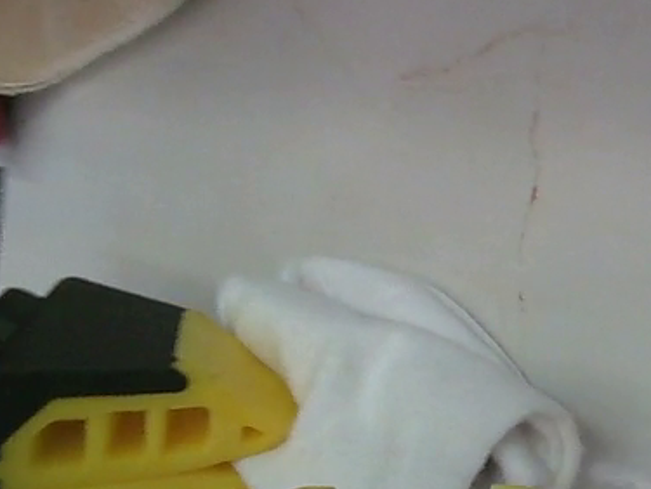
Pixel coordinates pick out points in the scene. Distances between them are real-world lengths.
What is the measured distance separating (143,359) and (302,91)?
84 mm

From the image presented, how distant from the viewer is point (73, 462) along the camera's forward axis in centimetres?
13.6

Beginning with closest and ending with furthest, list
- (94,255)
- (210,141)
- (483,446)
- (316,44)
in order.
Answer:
(483,446), (316,44), (210,141), (94,255)

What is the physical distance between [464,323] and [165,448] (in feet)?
0.234

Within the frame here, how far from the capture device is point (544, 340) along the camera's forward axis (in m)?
0.146

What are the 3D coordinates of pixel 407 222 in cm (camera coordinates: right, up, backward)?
(2.0, 0.5, -16.7)

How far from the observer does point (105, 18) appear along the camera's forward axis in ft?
0.766

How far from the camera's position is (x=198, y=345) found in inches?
6.04

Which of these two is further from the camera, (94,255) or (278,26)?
(94,255)

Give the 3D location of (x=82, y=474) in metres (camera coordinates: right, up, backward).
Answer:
(-0.047, -0.045, -0.137)

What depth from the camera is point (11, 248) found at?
29.9 centimetres

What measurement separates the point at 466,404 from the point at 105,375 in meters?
0.069

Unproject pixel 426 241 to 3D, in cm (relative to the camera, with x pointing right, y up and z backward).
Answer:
(2.5, 0.1, -16.4)

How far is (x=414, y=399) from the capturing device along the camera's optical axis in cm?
13.9

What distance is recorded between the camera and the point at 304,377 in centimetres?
15.7

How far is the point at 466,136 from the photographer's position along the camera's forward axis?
0.154 m

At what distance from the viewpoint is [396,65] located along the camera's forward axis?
0.165m

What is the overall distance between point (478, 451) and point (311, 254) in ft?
0.263

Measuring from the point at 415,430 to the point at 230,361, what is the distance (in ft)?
0.149

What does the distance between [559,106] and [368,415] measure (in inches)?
3.01

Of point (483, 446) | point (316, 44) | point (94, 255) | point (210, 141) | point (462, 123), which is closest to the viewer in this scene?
point (483, 446)

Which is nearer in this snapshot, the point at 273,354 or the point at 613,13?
the point at 613,13

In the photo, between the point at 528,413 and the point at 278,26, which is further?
the point at 278,26
